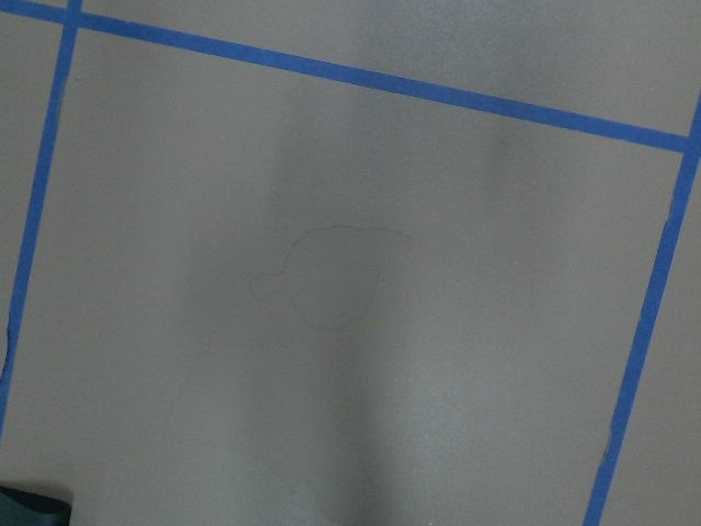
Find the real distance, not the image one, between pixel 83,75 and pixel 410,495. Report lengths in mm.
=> 351 millimeters
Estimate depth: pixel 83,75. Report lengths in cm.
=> 33 centimeters
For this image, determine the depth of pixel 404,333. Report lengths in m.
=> 0.33 meters
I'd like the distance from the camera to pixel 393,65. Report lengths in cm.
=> 32 centimeters
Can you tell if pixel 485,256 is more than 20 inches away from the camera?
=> No
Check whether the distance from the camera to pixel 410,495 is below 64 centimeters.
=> Yes
